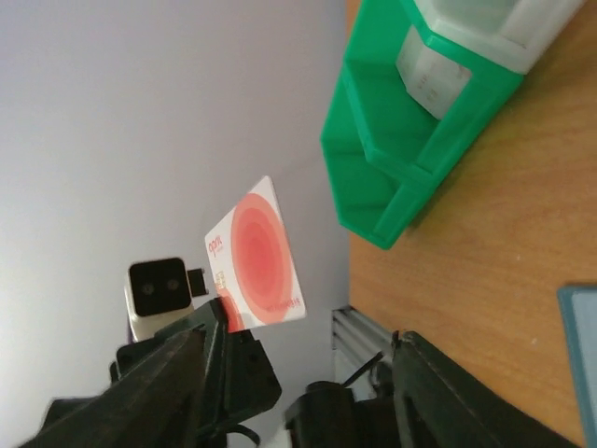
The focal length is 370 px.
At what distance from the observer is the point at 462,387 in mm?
62

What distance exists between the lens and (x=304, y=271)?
27.49 inches

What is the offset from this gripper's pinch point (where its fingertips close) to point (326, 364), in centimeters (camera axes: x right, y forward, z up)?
(6.1, 62.7, -24.9)

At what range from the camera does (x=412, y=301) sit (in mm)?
430

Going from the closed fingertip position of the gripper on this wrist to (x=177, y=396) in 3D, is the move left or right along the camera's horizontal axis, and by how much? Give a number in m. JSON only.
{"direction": "left", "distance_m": 0.026}

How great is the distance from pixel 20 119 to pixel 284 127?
424 mm

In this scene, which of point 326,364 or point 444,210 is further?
point 326,364

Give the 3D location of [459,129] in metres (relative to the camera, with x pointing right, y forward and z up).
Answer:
(0.127, 0.282, 0.071)

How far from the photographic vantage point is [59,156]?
58.6cm

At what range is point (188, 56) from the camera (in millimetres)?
638

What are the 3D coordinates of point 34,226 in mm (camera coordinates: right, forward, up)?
(-417, 580, -8)

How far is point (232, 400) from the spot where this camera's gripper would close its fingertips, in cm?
14.4

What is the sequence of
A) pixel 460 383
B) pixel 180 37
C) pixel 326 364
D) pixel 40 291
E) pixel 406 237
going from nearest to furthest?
1. pixel 460 383
2. pixel 406 237
3. pixel 40 291
4. pixel 180 37
5. pixel 326 364

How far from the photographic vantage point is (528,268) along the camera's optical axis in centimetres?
26.6

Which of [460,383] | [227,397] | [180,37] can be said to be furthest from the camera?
[180,37]

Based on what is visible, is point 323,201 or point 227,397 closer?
point 227,397

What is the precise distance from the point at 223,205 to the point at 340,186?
10.58 inches

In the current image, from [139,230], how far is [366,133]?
0.44 meters

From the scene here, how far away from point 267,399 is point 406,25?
371 mm

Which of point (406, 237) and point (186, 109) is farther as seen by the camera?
point (186, 109)

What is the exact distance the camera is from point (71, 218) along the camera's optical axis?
23.40 inches

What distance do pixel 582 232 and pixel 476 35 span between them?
141 mm

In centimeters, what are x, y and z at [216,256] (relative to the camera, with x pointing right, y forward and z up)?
(-4.1, 19.1, -1.8)

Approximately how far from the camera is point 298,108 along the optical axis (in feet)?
2.25

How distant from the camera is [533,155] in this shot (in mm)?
260

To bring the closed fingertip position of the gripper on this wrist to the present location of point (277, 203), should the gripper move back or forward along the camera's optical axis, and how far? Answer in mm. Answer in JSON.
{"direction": "forward", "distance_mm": 39}

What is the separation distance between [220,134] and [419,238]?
403 mm
